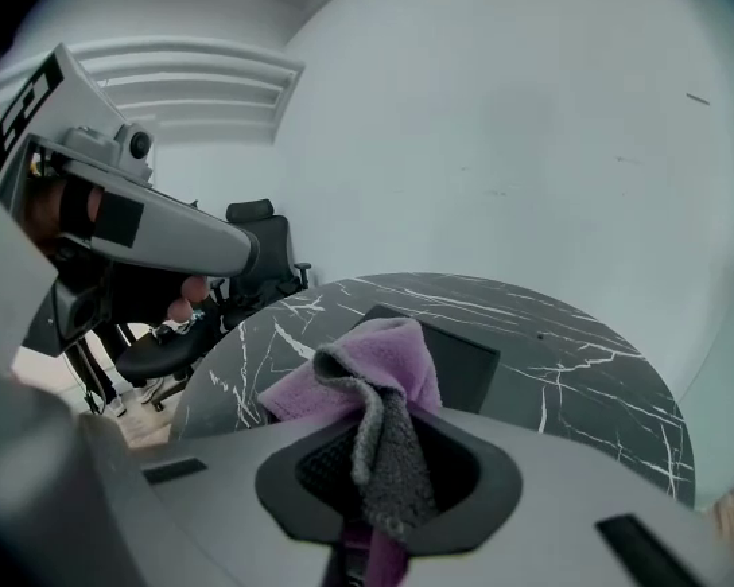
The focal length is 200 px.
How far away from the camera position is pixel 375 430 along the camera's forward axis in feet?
0.246

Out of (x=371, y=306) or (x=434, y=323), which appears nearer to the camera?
(x=434, y=323)

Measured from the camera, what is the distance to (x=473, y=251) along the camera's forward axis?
0.625 meters

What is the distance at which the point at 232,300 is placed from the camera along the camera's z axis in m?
1.182

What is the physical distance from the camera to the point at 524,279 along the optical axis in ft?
1.707

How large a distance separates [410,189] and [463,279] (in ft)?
1.367

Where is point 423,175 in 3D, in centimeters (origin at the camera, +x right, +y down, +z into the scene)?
(20.2, -44.5, 68.8)

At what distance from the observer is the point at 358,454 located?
6.8cm

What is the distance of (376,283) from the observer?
58.6 centimetres

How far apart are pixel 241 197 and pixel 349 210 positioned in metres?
0.987

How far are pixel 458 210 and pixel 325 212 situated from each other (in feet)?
2.580

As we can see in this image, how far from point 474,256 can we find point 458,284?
0.529 feet

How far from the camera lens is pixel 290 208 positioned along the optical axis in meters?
1.445

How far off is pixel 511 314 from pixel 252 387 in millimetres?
470

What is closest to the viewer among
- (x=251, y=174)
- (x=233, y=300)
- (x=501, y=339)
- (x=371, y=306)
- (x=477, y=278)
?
(x=501, y=339)

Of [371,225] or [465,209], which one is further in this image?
[371,225]

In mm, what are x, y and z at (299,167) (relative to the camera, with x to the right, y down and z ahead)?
(-467, -846, 1252)

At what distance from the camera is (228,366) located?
0.263 m

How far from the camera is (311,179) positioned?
3.876 ft

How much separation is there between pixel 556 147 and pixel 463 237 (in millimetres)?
407

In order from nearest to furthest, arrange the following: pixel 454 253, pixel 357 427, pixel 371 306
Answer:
1. pixel 357 427
2. pixel 371 306
3. pixel 454 253

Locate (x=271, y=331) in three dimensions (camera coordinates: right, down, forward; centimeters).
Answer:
(-17.5, 6.8, 35.5)

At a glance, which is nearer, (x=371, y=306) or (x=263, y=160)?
(x=371, y=306)
